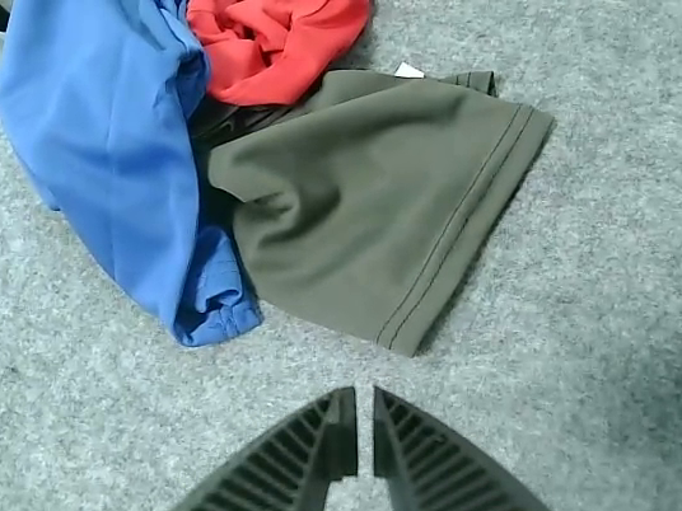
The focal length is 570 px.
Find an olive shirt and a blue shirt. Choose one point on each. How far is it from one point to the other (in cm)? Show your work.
Olive shirt: pixel (365, 216), depth ≈ 29.3 cm
Blue shirt: pixel (98, 141), depth ≈ 27.7 cm
Offset in the image plane ≈ 13.2 cm
Depth offset = 29.3 − 27.7 = 1.6 cm
Distance = √(offset in the image plane² + depth offset²) = √(13.2² + 1.6²) = 13.3 cm
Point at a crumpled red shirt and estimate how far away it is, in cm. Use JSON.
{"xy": [276, 43], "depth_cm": 30.3}
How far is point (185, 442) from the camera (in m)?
0.293
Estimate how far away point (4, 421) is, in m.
0.320
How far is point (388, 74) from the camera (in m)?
0.299
